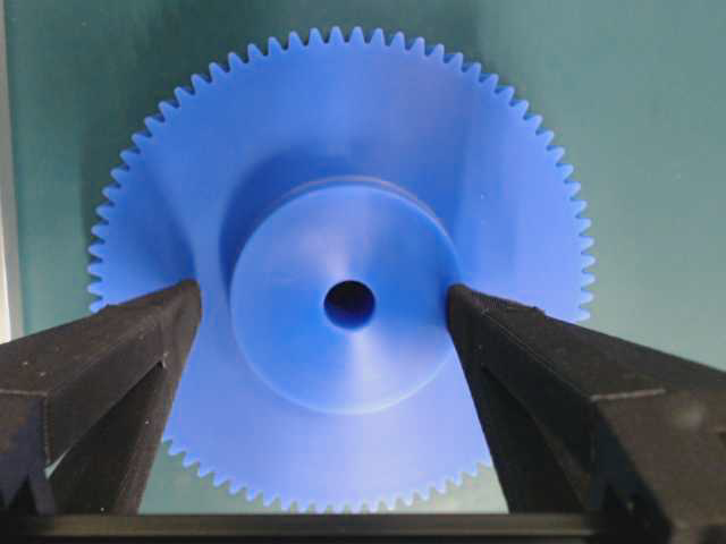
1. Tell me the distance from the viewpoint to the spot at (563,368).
Approximately 107 millimetres.
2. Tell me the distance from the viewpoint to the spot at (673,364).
Approximately 107 millimetres.
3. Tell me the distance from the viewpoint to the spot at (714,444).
Approximately 90 millimetres.
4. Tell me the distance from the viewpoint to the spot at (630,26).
Approximately 178 millimetres.
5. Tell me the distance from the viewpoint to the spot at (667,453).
Approximately 89 millimetres.
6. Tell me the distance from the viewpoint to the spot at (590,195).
Approximately 183 millimetres.
